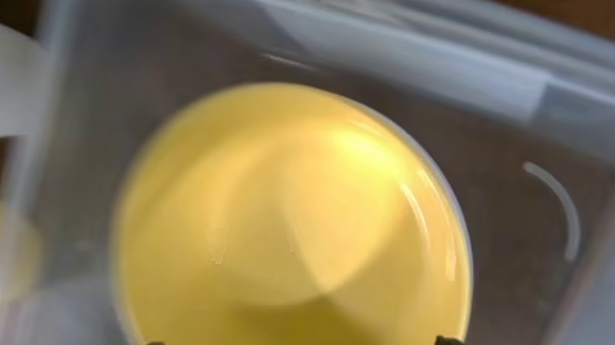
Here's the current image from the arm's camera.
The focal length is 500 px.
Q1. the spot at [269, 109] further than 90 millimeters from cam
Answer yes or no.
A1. yes

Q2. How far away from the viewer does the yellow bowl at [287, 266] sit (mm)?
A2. Approximately 199 millimeters.

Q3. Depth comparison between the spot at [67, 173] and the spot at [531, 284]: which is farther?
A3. The spot at [531, 284] sits farther back.

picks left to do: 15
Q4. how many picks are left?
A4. There are 15 picks left.

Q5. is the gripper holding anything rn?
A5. Nothing visibly held

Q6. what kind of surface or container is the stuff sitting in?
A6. It looks like a clear plastic bin on a dark brown surface.

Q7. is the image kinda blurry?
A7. Yes, it's blurry

